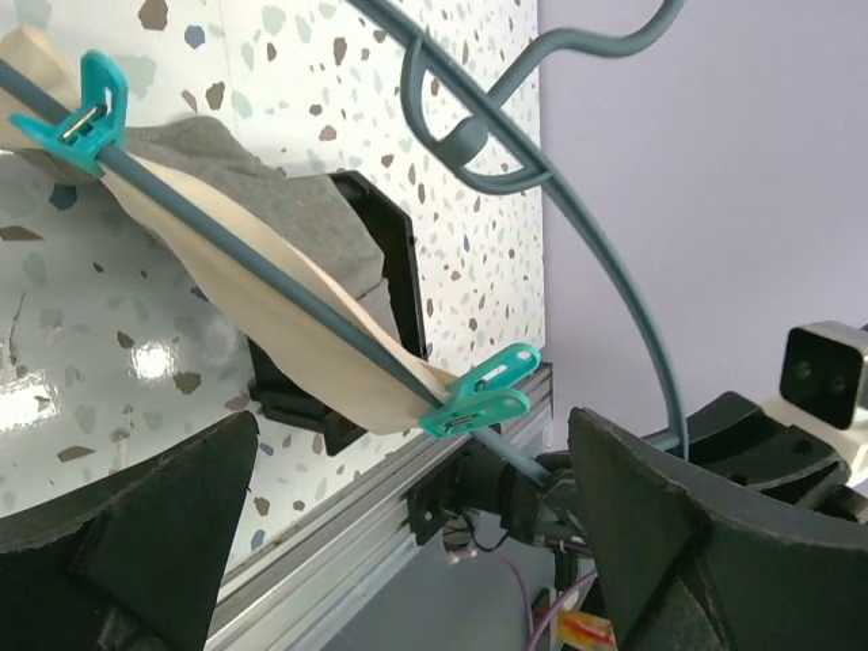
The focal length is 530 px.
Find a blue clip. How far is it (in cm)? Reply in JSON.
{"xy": [76, 141], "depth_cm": 14.8}
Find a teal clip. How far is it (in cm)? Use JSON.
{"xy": [483, 400], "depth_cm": 18.4}
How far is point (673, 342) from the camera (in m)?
0.761
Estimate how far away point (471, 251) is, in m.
0.636
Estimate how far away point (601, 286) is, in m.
0.797
